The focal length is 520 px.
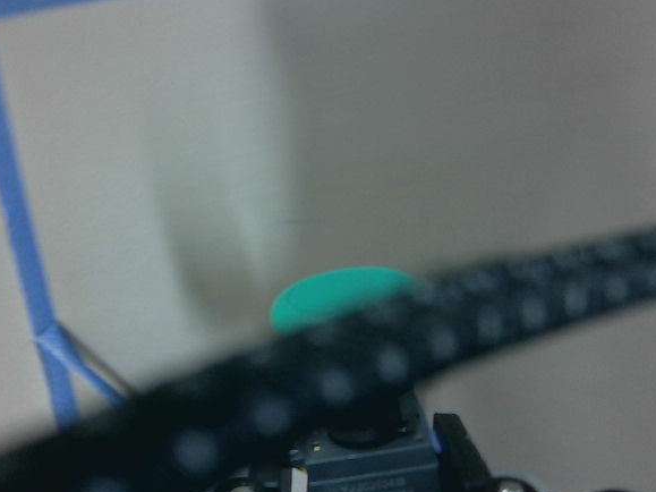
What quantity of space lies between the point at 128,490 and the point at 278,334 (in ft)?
0.217

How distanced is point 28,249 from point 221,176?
2.83 inches

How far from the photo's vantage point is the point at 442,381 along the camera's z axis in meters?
0.188

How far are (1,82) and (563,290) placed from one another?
20.0cm

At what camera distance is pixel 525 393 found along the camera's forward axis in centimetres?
18.9

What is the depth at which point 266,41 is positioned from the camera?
16.9 cm

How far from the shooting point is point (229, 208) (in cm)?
17.8

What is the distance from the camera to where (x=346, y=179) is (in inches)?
6.92

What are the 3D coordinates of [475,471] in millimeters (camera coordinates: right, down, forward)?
(33, 51, 119)

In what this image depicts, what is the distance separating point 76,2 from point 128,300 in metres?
0.099

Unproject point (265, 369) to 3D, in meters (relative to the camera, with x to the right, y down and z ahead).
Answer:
(-0.019, 0.037, 0.157)

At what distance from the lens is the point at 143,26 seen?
0.550 ft

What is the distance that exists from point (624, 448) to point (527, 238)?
0.290 feet

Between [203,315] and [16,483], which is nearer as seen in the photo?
[16,483]

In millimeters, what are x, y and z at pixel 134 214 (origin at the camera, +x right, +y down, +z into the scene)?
(-66, -11, 178)

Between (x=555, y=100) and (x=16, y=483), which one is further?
(x=555, y=100)

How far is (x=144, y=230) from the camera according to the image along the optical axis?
0.179 meters

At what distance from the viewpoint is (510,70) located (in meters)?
0.171

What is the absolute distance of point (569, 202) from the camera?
0.177 m

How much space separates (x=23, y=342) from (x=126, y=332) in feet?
0.122
